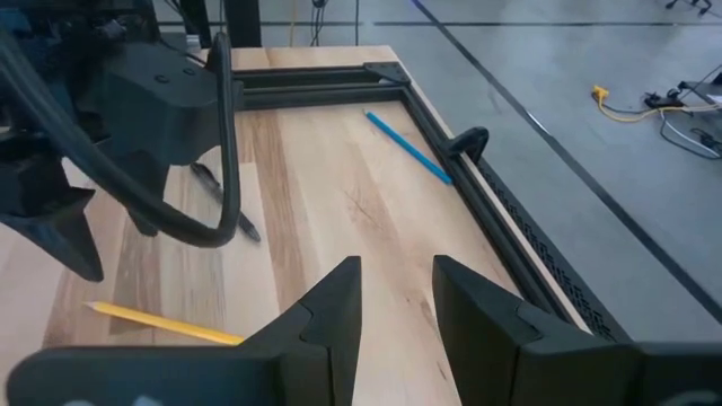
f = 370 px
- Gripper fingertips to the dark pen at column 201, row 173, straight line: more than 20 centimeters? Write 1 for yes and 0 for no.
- 1
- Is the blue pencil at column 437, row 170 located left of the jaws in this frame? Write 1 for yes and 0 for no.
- 0
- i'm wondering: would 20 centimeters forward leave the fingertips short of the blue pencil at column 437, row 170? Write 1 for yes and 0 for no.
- 1
